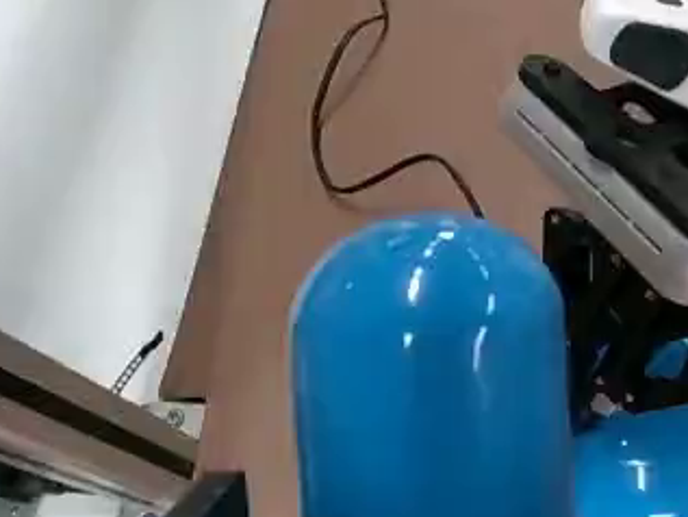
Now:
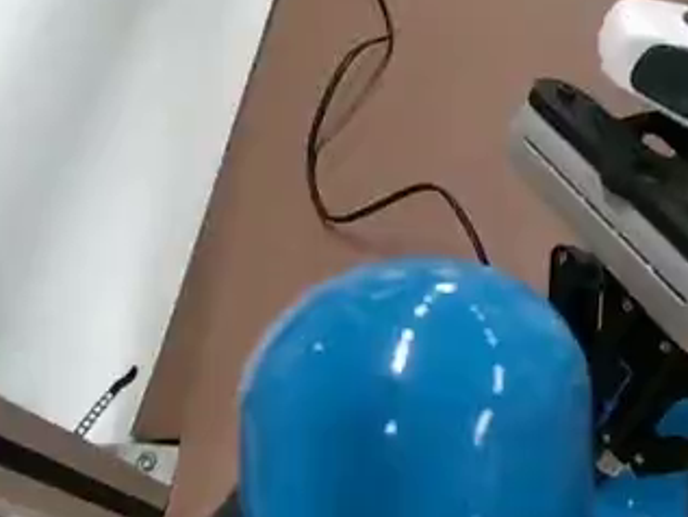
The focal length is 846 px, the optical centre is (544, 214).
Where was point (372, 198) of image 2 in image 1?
[375, 170]
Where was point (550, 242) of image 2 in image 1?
[543, 205]
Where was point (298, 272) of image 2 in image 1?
[307, 241]
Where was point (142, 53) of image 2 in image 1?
[146, 36]
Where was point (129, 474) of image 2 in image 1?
[161, 428]
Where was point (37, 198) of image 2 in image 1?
[55, 178]
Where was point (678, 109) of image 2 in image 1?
[653, 80]
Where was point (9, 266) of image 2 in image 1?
[33, 243]
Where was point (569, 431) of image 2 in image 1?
[560, 340]
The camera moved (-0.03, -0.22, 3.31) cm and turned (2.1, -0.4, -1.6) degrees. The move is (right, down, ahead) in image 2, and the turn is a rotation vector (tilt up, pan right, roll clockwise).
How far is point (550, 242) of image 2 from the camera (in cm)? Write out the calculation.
Match in image 1: (543, 205)
Lens distortion: small
With the camera's turn undone = (543, 205) rotated by (-2.1, 0.4, 1.6) degrees = (549, 236)
Shift in y = 236 − 242 = -6 px, too small to triangulate
Depth by eye ≈ 51.6 cm
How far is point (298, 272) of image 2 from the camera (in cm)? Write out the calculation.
Match in image 1: (307, 241)
Lens distortion: small
With the camera's turn undone = (307, 241) rotated by (-2.1, 0.4, 1.6) degrees = (312, 265)
Shift in x = 312 − 298 = 14 px
Pixels from centre = 312 − 544 = -232 px
Depth = (focal length × move right − pixels from centre × move ahead) ÷ shift = (846 × (-0.03) − (-232) × 3.31) ÷ 14 = (-25.38 − (-767.92)) ÷ 14 = 742.54 ÷ 14 = 53.0 cm
